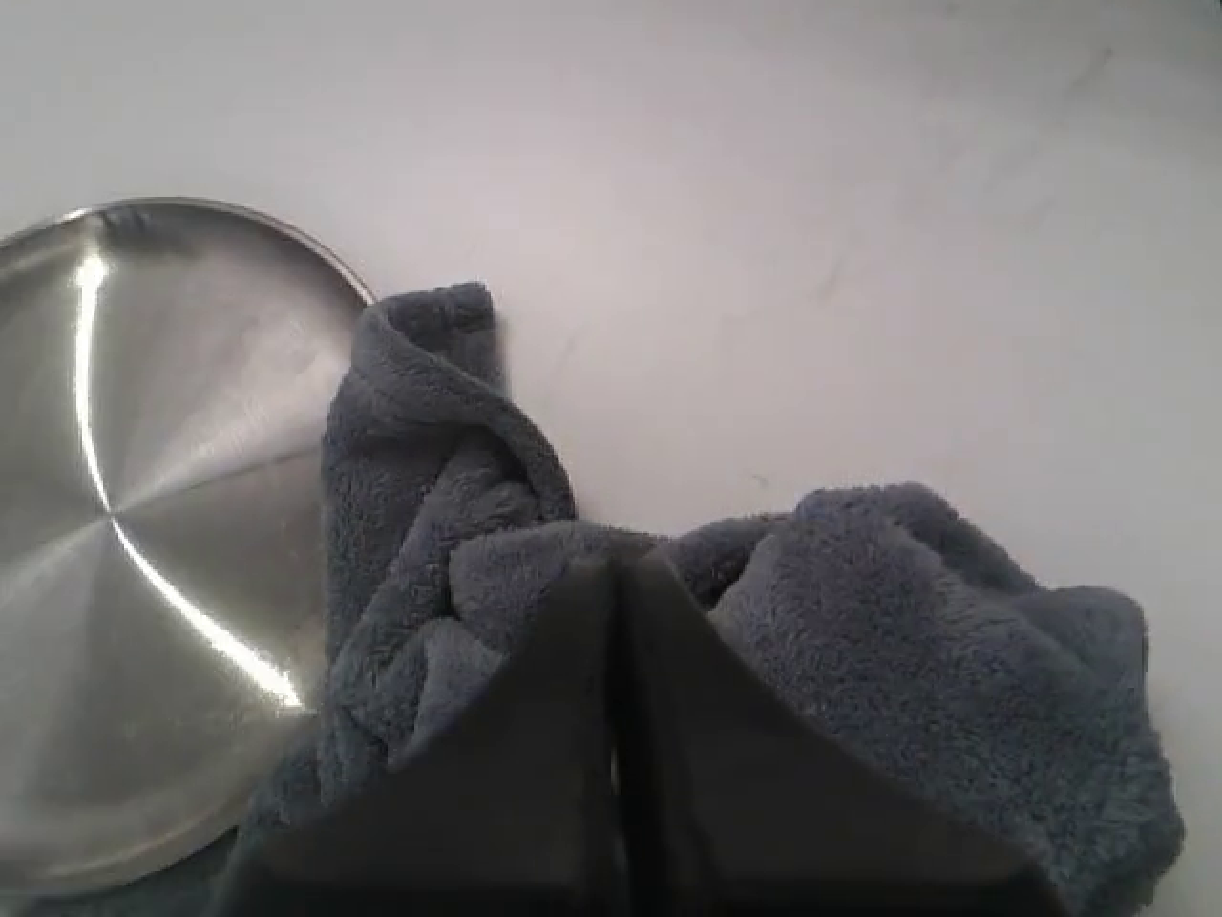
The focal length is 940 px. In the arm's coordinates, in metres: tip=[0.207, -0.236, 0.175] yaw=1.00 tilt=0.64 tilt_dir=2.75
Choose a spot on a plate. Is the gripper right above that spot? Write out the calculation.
Plate: pixel (134, 497)
Going straight down, the gripper lands at: (687, 675)
Gap right in the image ≈ -0.211 m
Gap up in the image ≈ 0.065 m
Image right, in the arm's axes = (cos(yaw), sin(yaw)) = (cos(1.00), sin(1.00)) = (0.540, 0.841)
Image up, in the arm's axes = (-sin(yaw), cos(yaw)) = (-0.841, 0.540)
Move = gap right × image right + gap up × image up = -0.211 × (0.540, 0.841) + 0.065 × (-0.841, 0.540) = (-0.169, -0.142) m
Goal = tip + move = (0.207, -0.236) + (-0.169, -0.142) = (0.038, -0.378) m
Distance to move = √((-0.169)² + (-0.142)²) = 0.221 m
Lined up (within 0.02 m)? 0.221 ≥ 0.02, so no
